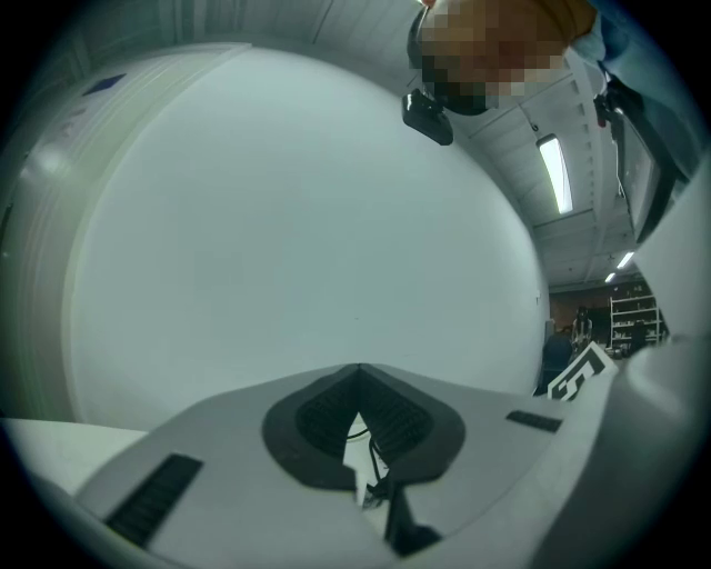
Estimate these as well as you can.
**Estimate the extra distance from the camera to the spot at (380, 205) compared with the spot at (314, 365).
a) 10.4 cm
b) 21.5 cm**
a) 10.4 cm

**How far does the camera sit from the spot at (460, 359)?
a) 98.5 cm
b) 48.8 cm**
b) 48.8 cm

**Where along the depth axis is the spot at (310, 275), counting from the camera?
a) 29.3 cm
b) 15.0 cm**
a) 29.3 cm

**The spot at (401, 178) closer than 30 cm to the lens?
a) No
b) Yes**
a) No

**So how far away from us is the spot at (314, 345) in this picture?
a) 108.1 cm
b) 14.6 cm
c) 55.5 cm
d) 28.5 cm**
d) 28.5 cm

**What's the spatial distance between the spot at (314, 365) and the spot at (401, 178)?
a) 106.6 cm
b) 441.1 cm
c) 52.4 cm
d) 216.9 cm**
c) 52.4 cm

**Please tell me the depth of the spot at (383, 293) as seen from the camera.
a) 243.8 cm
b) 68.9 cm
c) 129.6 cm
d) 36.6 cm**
d) 36.6 cm

